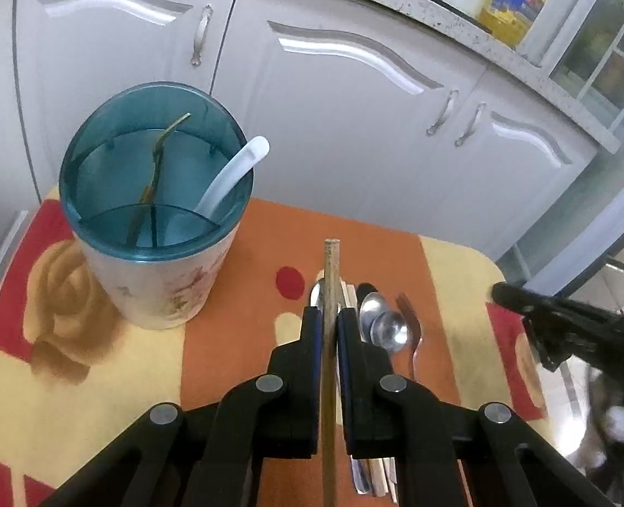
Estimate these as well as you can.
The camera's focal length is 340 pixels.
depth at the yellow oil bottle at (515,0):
65.3 centimeters
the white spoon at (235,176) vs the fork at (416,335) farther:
the fork
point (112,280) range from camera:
17.5 centimeters
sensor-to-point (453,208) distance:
77.2 centimeters
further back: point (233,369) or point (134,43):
point (134,43)
